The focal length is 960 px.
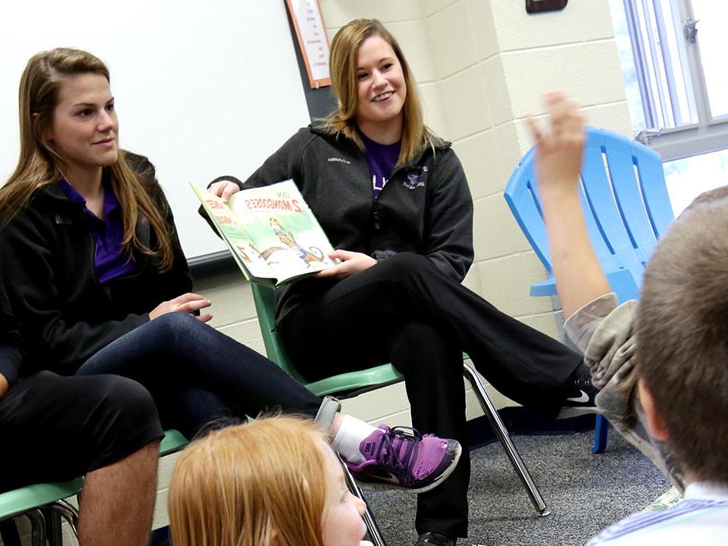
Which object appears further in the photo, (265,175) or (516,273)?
(516,273)

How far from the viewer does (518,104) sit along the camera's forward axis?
316 centimetres

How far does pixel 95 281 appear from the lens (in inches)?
80.5

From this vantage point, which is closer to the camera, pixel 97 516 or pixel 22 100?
pixel 97 516

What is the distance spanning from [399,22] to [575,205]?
2376mm

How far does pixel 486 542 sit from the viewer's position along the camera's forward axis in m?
2.10

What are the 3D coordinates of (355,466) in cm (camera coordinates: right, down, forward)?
(-2, 36, 180)

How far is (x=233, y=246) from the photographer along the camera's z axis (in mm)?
2003

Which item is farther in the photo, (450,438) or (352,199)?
(352,199)

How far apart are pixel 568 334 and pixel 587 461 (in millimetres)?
1767

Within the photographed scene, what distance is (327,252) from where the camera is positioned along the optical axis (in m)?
2.22

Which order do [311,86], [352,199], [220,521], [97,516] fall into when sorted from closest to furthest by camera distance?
[220,521] → [97,516] → [352,199] → [311,86]

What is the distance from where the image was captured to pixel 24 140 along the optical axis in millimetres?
2097

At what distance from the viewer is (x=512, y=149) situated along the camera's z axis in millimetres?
3187

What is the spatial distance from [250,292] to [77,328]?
1.00 m

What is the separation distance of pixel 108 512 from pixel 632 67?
3.00 meters

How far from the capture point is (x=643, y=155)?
114 inches

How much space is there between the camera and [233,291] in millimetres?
2898

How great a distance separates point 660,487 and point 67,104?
1.68m

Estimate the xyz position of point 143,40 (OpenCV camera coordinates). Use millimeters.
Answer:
(-651, -682, 2794)

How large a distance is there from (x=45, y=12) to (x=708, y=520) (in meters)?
2.43

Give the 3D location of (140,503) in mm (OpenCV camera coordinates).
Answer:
(-386, 398, 1641)

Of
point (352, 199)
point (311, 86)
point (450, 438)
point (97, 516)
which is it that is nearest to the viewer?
point (97, 516)
